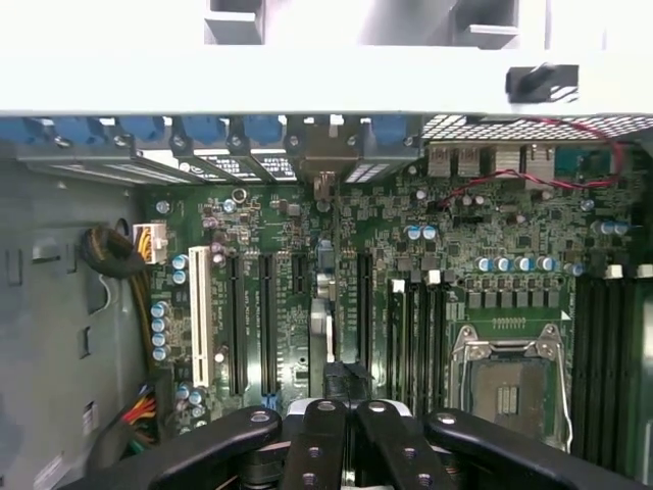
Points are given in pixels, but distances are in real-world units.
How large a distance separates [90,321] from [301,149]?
145mm

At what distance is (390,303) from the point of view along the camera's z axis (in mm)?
257

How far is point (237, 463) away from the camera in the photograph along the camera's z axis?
3.72 inches

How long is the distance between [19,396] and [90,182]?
0.335ft

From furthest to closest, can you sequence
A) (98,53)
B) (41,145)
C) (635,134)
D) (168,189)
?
(168,189) > (635,134) > (41,145) > (98,53)

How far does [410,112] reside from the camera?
4.05 inches

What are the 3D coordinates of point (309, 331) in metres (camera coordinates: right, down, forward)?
(-0.010, 0.052, 0.258)

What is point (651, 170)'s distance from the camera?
0.845ft

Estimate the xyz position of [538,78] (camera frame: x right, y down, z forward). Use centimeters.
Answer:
(5.5, -4.4, 10.2)

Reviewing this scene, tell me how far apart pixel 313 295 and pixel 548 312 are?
0.154m

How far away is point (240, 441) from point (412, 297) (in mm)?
179

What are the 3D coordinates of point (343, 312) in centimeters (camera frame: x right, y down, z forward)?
(1.1, 4.0, 25.7)

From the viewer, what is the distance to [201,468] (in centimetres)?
8.4

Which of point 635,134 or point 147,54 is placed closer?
point 147,54

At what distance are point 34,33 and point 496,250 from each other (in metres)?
0.331

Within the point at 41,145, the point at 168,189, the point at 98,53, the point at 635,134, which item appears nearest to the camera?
the point at 98,53

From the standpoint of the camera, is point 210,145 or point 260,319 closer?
point 210,145

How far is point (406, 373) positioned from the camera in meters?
0.260

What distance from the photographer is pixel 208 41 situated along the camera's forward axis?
9.81 inches

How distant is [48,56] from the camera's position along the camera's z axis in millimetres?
98

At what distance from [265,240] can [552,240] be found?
0.606 feet

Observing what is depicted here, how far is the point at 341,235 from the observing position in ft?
0.835

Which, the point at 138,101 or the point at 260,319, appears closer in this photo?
the point at 138,101
